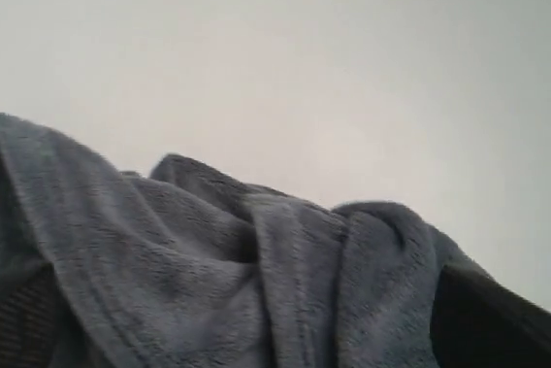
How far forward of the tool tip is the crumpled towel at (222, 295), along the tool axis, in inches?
Approximately 4.1 inches
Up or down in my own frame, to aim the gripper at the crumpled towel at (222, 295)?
Down
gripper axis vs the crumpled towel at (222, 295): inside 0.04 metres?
Nope
